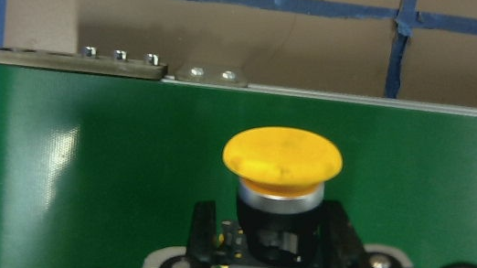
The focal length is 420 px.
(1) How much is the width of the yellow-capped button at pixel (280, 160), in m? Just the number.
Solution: 0.040
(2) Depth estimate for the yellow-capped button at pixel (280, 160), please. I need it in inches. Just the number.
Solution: 5.5
